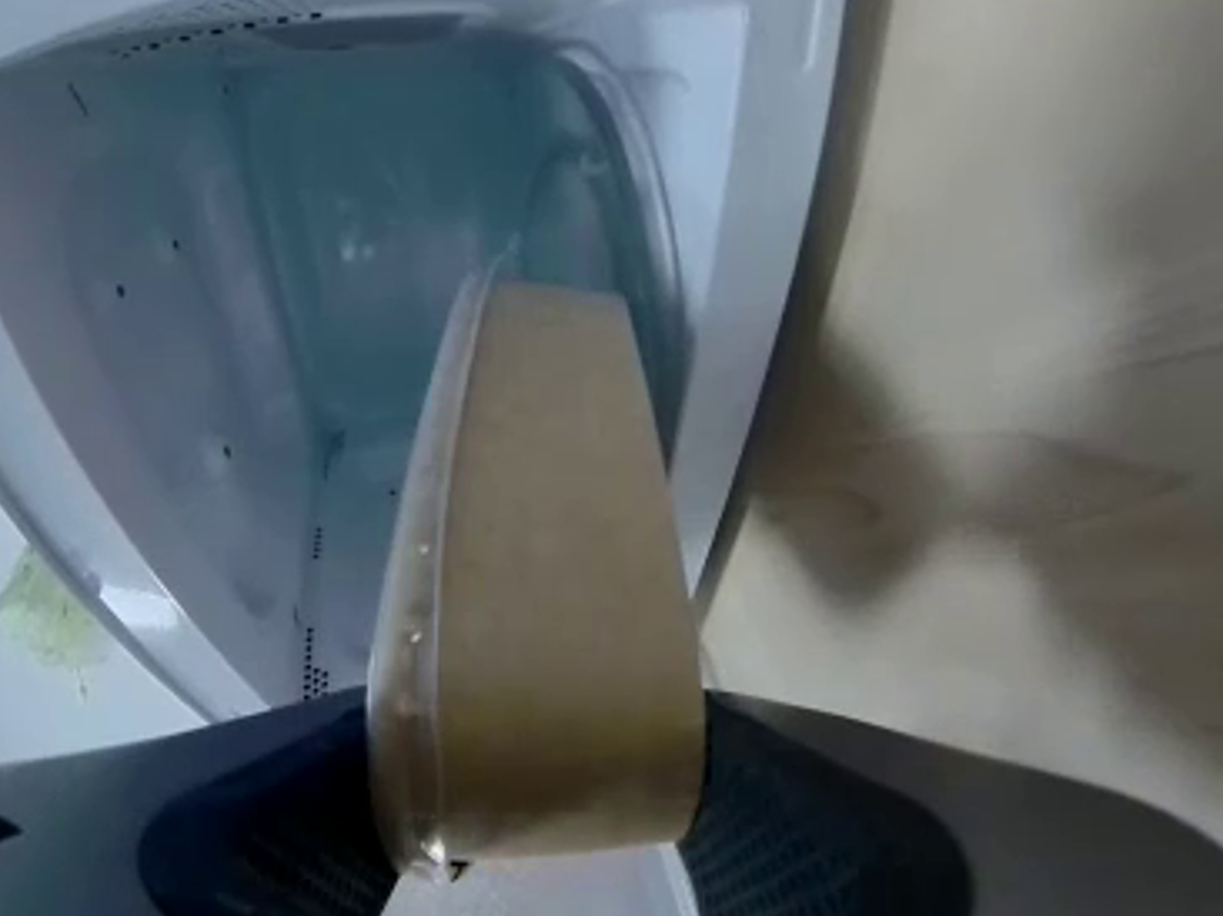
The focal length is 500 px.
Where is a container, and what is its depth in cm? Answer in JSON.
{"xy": [522, 553], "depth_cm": 8.9}
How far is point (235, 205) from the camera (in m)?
0.274
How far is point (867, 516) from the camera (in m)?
0.148
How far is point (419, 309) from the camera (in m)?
0.388
